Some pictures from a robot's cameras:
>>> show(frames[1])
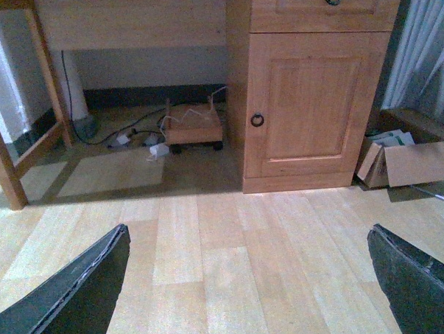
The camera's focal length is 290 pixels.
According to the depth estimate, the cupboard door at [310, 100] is 0.884 m from the camera.
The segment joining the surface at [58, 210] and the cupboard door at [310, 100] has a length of 0.904 m.
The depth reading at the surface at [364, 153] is 0.991 m.
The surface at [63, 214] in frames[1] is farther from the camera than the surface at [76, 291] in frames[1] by 0.905 m.
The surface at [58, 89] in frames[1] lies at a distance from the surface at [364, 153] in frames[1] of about 1.288 m.
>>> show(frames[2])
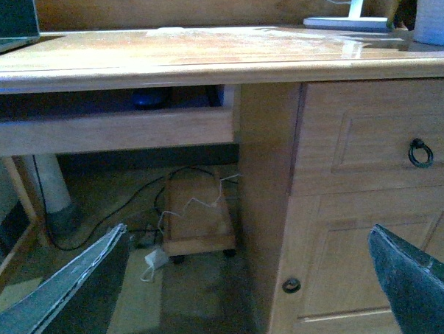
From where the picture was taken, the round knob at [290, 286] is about 0.637 m away.
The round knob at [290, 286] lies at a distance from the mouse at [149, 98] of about 0.497 m.
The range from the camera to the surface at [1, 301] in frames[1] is 0.674 m.
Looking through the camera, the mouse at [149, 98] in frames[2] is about 0.392 m away.
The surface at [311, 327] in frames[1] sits 0.622 m from the camera.
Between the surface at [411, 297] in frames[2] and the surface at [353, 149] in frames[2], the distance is 0.416 m.
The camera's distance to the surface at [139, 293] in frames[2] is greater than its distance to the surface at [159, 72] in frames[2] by 0.592 m.
